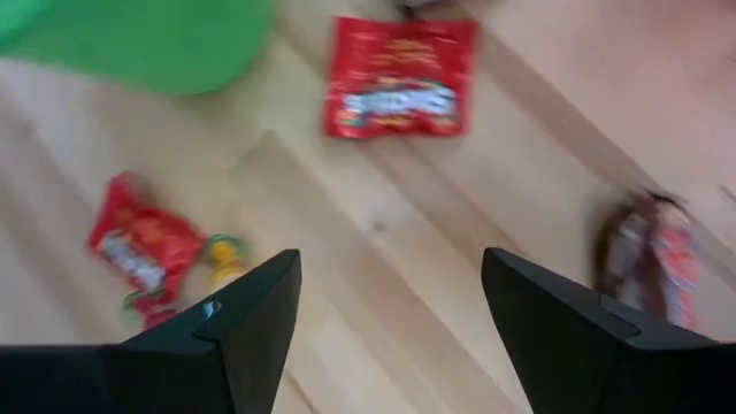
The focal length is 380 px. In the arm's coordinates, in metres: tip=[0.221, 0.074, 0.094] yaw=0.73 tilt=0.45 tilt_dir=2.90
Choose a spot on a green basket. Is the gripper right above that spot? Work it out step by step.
Green basket: pixel (139, 40)
Spot straight below the gripper: (436, 240)
Gap right in the picture ≈ -0.115 m
Gap up in the picture ≈ 0.088 m
Picture right, in the arm's axes = (cos(yaw), sin(yaw)) = (cos(0.73), sin(0.73)) = (0.745, 0.667)
Picture up, in the arm's axes = (-sin(yaw), cos(yaw)) = (-0.667, 0.745)
Move = gap right × picture right + gap up × picture up = -0.115 × (0.745, 0.667) + 0.088 × (-0.667, 0.745) = (-0.144, -0.011) m
Target = tip + move = (0.221, 0.074) + (-0.144, -0.011) = (0.077, 0.063) m
Distance to move = √((-0.144)² + (-0.011)²) = 0.144 m
Lined up (within 0.02 m)? 0.144 ≥ 0.02, so no
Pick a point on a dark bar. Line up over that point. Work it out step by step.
Dark bar: pixel (650, 259)
Spot straight below the gripper: (436, 240)
Gap right in the picture ≈ 0.099 m
Gap up in the picture ≈ -0.006 m
Picture right, in the arm's axes = (cos(yaw), sin(yaw)) = (cos(0.73), sin(0.73)) = (0.745, 0.667)
Picture up, in the arm's axes = (-sin(yaw), cos(yaw)) = (-0.667, 0.745)
Move = gap right × picture right + gap up × picture up = 0.099 × (0.745, 0.667) + (-0.006) × (-0.667, 0.745) = (0.078, 0.062) m
Target = tip + move = (0.221, 0.074) + (0.078, 0.062) = (0.299, 0.136) m
Distance to move = √(0.078² + 0.062²) = 0.100 m
Lined up to begin with (within 0.02 m)? 0.100 ≥ 0.02, so no
